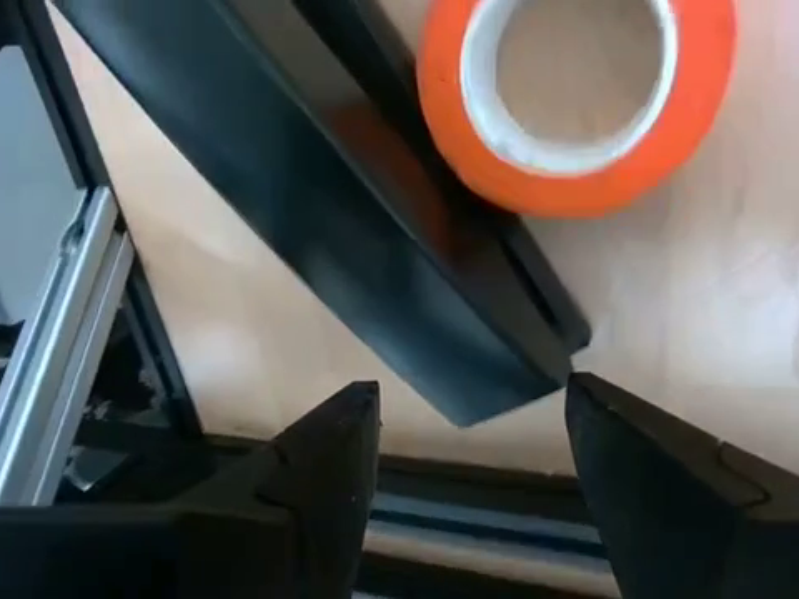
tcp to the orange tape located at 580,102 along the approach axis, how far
4.1 cm
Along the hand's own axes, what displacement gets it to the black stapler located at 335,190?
left 2.8 cm; up 3.9 cm; forward 1.4 cm
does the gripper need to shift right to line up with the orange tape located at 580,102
yep
